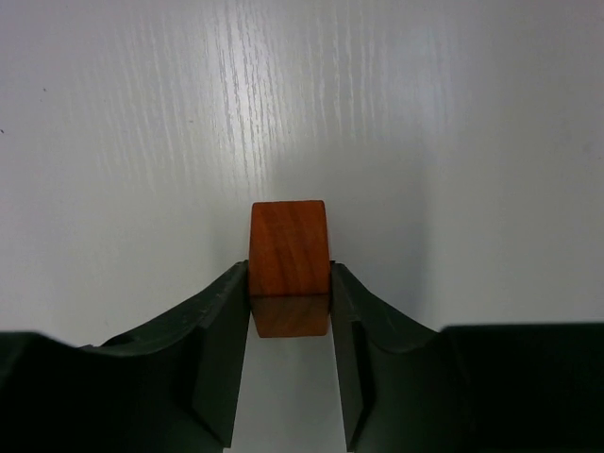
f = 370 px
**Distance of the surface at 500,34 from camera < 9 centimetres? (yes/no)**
no

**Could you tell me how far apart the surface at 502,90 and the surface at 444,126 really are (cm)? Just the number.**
2.6

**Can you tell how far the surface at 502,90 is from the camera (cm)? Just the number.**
14.3

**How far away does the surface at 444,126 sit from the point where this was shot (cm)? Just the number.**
14.5

